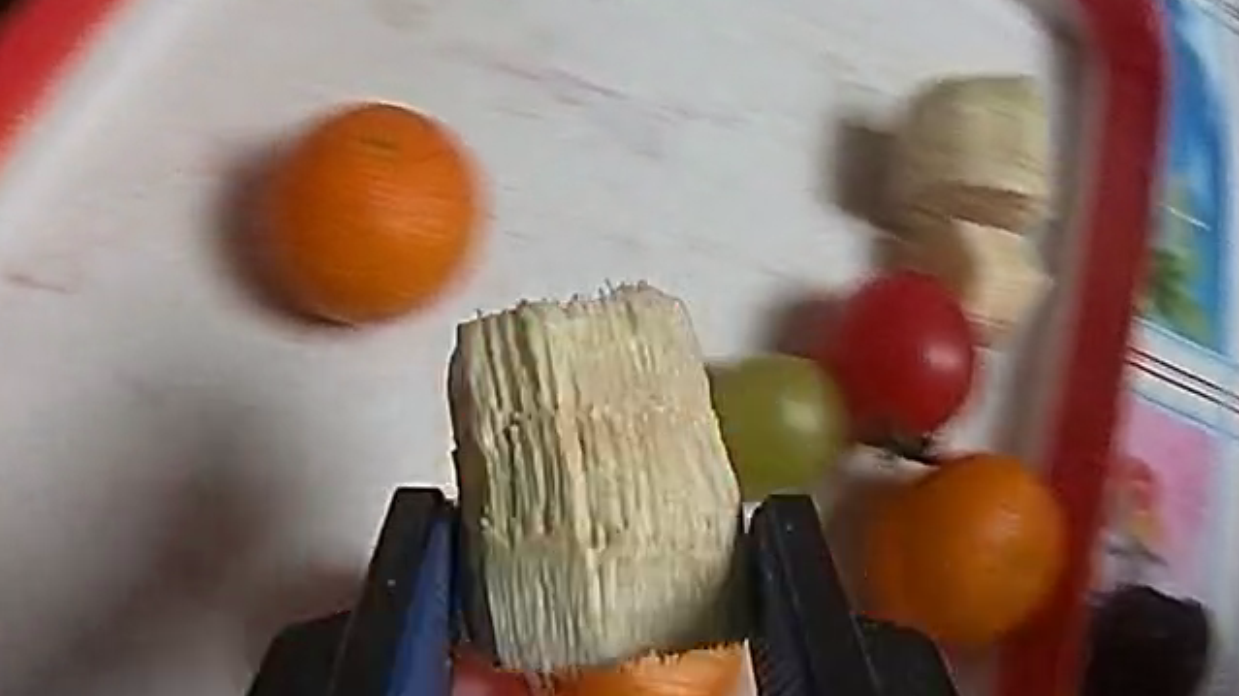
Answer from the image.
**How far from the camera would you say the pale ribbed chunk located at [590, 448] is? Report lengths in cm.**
It's 10.8 cm away.

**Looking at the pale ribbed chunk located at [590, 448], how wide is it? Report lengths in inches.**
Close to 1.0 in.

